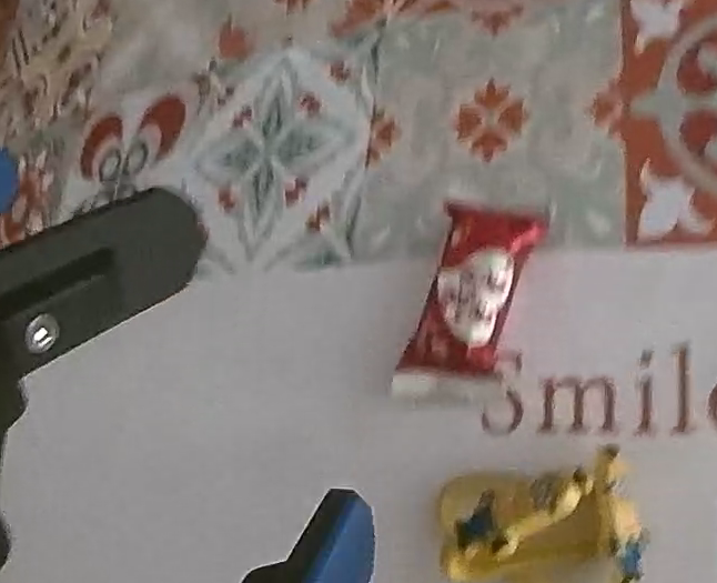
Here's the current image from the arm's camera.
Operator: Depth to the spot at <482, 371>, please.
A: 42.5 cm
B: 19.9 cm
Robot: B
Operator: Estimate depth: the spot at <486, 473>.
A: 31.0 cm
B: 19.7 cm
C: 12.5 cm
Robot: B
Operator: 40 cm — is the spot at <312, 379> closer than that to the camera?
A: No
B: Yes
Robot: B
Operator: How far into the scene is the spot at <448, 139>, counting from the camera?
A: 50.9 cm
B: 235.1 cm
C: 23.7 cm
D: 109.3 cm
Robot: C
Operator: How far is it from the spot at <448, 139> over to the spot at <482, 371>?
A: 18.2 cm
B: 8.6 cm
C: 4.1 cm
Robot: B
